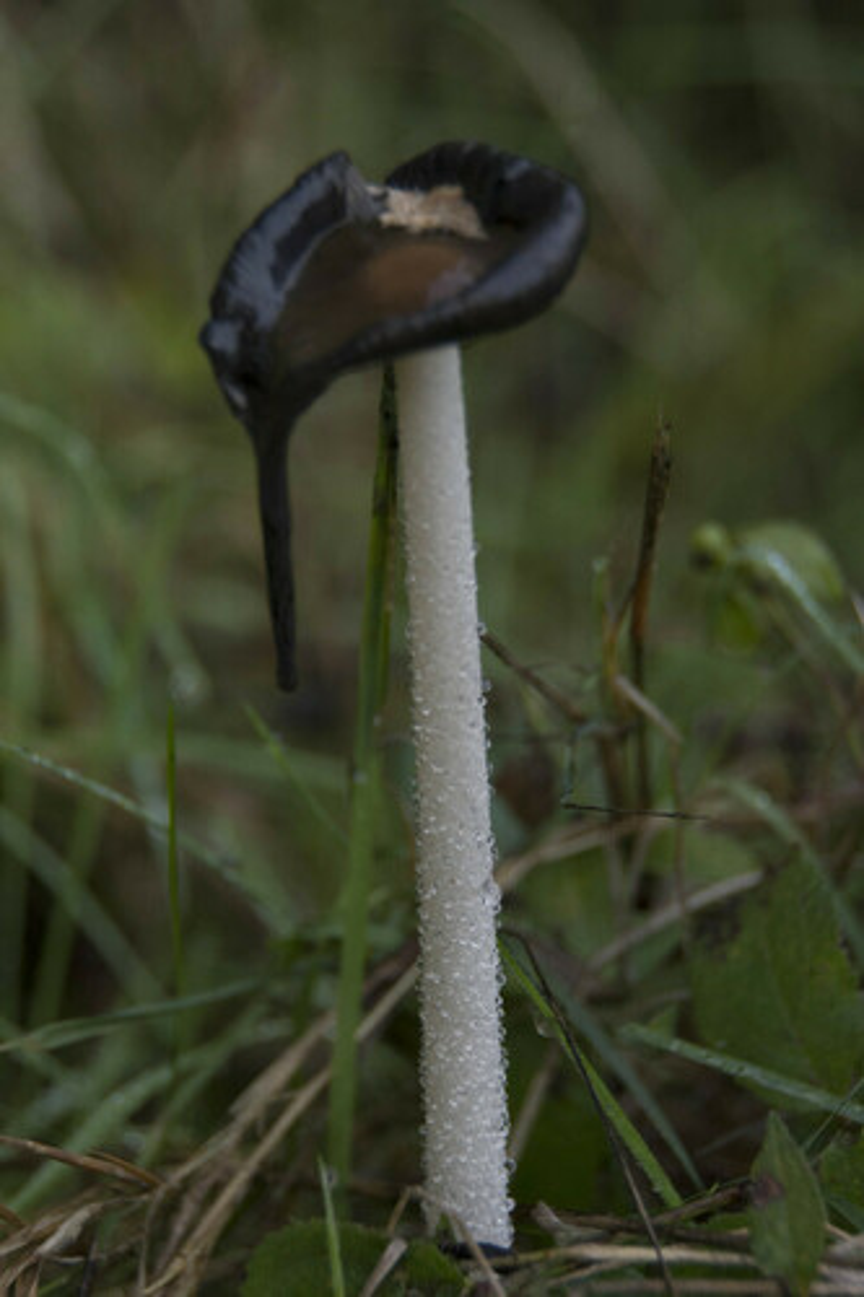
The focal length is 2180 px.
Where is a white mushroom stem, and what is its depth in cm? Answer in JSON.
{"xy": [452, 808], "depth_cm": 27.4}
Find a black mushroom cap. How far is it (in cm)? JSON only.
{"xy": [377, 294], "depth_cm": 25.1}
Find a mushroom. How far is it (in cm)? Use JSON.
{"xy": [273, 369], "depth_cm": 25.1}
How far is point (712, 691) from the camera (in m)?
0.38
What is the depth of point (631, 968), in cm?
35.7
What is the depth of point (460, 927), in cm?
27.6
